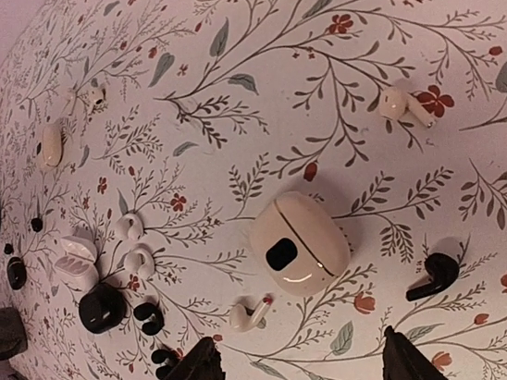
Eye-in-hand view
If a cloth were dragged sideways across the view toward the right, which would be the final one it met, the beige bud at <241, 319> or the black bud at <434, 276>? the black bud
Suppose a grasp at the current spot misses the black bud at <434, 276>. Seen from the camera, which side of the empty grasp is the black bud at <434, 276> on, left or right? right
